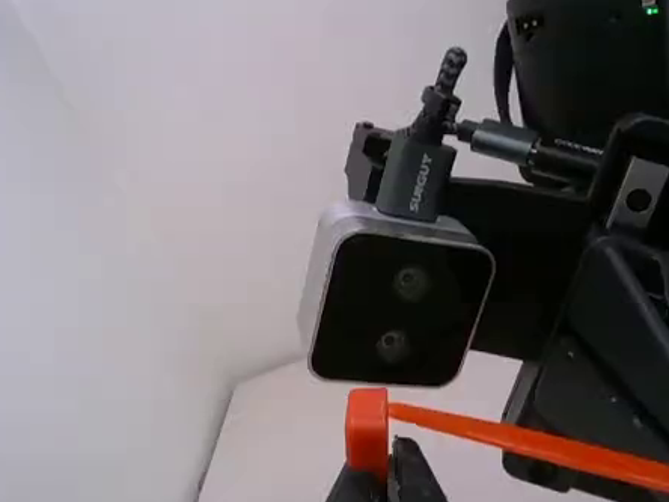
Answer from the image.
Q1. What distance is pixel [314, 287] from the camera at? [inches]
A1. ~5.9 inches

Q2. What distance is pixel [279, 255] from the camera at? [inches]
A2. ~38.5 inches

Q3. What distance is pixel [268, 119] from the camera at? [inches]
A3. ~35.8 inches

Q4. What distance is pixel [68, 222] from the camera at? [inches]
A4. ~31.1 inches

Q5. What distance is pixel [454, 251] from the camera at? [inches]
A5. ~5.5 inches

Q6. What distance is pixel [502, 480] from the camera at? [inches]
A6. ~22.8 inches

